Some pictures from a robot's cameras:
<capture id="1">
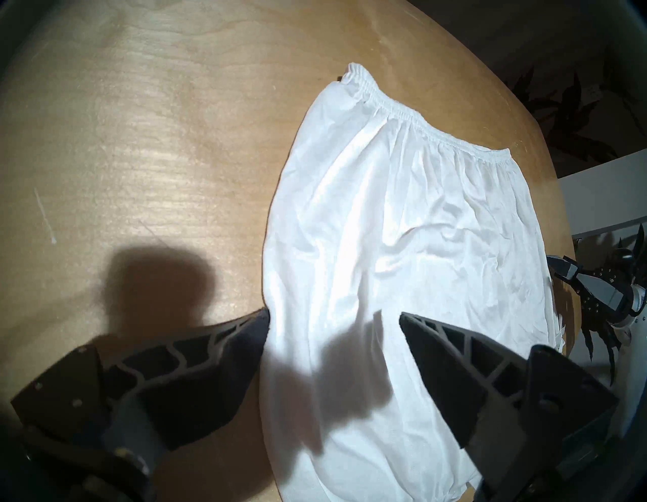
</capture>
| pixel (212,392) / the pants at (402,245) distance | 128 mm |
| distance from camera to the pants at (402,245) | 153 mm |
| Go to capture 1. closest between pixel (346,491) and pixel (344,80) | pixel (346,491) |
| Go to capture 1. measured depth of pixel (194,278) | 96 mm |
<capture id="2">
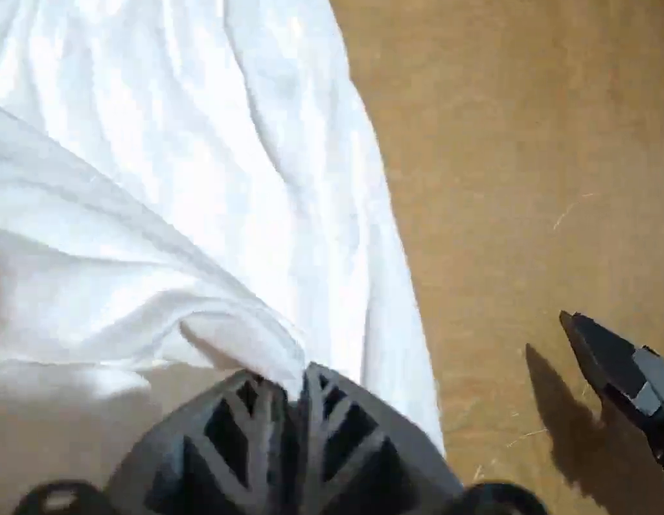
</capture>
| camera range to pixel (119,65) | 186 mm |
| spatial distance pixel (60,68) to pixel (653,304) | 439 mm |
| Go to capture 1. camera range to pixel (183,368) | 64 mm |
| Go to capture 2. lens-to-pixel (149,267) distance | 173 mm |
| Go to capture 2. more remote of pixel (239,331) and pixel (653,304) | pixel (653,304) |
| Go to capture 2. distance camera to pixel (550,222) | 370 mm |
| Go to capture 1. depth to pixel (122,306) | 81 mm |
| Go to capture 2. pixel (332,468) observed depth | 99 mm |
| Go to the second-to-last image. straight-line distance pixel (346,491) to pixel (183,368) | 112 mm |
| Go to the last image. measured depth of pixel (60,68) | 173 mm |
